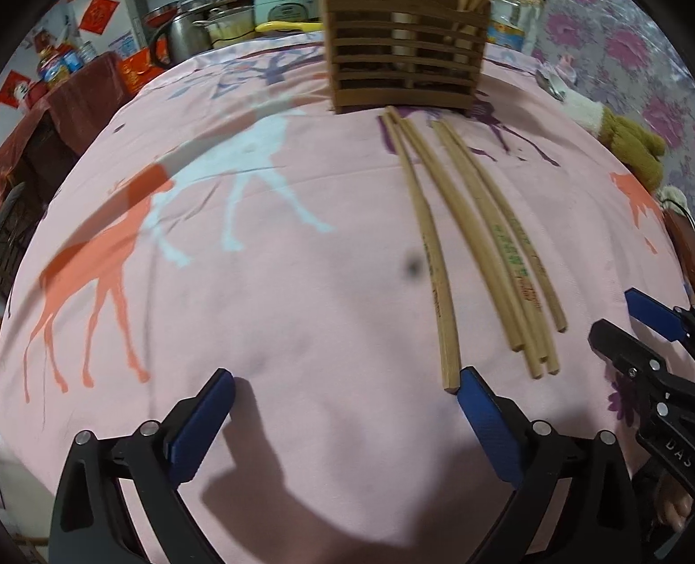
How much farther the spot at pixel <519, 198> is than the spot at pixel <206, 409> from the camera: 8.4 cm.
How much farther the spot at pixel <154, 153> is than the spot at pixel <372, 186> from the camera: 3.9 cm.
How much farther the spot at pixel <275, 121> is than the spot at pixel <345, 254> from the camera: 6.7 cm.
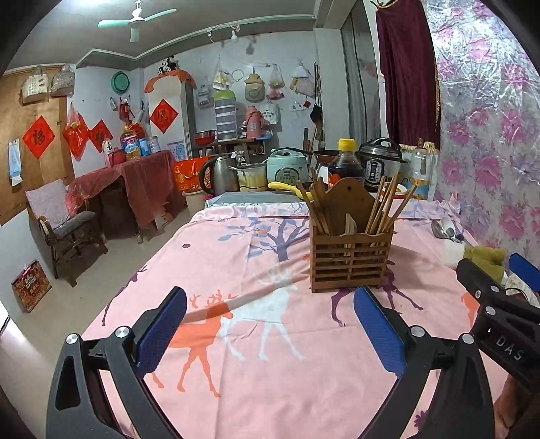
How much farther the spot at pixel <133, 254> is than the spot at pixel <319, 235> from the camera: 120.2 cm.
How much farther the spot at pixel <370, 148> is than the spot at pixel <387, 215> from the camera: 62.4 cm.
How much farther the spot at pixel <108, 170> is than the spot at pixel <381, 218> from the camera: 90.1 cm.
